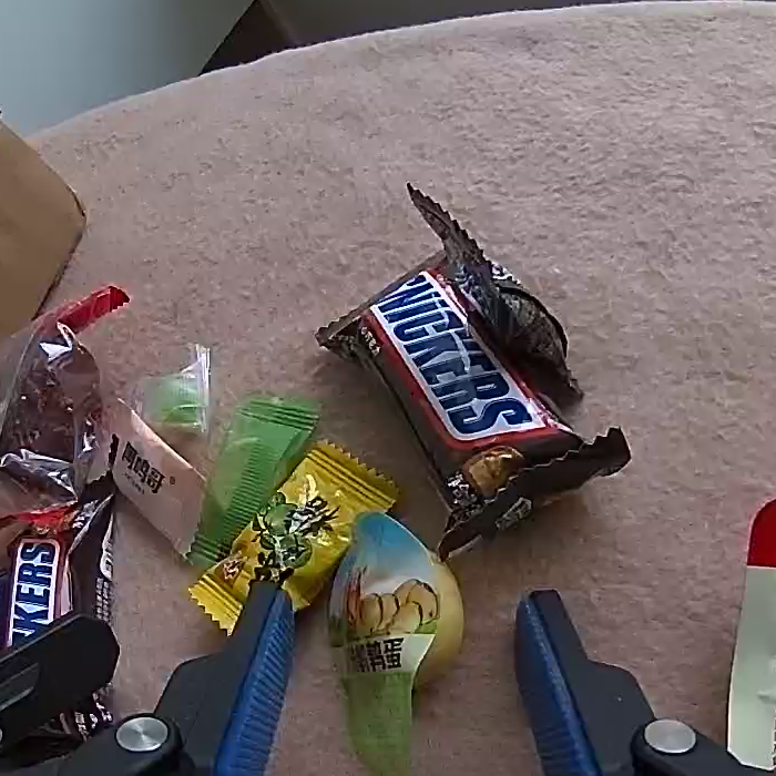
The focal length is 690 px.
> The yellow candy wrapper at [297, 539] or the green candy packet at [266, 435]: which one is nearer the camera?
the yellow candy wrapper
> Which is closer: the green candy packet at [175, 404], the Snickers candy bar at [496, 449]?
the Snickers candy bar
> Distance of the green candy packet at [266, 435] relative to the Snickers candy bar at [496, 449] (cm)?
6.6 cm
